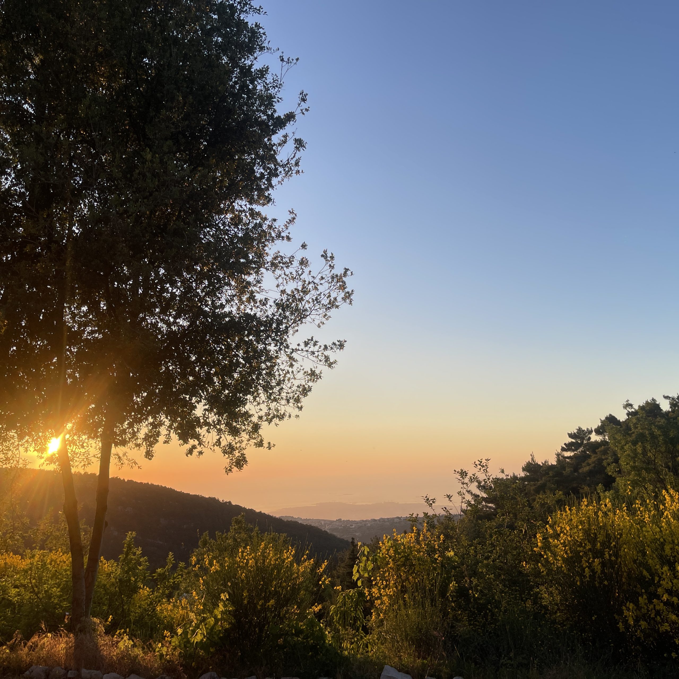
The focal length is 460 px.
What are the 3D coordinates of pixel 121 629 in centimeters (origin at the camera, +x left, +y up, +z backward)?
(412, -547, -859)

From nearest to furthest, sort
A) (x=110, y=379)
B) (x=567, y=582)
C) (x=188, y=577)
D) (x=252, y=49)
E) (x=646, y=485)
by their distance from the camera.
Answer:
(x=567, y=582) → (x=110, y=379) → (x=252, y=49) → (x=188, y=577) → (x=646, y=485)

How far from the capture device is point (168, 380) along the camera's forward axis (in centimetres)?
845

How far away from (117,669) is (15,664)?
4.52 feet

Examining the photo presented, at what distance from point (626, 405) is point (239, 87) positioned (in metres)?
58.0

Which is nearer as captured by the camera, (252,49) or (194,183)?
(194,183)

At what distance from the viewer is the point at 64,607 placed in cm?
946

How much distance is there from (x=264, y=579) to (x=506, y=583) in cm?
434

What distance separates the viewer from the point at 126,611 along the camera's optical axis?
1069 centimetres

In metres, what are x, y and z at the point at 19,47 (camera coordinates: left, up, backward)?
(5.65, 5.16, -8.06)

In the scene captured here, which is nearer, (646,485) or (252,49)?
(252,49)

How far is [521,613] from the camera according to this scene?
7.43 m

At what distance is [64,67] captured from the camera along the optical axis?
812cm

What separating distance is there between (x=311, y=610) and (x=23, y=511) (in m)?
9.42

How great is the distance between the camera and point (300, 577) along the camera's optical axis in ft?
24.2

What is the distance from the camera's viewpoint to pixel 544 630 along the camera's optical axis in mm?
6777

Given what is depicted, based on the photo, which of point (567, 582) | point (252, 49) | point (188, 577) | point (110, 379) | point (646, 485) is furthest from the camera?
point (646, 485)

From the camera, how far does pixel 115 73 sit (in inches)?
333

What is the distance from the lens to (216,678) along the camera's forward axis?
5.84 metres

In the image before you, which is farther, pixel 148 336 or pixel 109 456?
pixel 109 456

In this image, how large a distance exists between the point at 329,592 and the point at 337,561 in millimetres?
46342

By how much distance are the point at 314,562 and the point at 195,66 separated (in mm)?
9692

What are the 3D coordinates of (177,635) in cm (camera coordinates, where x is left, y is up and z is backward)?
(241, -441, -679)
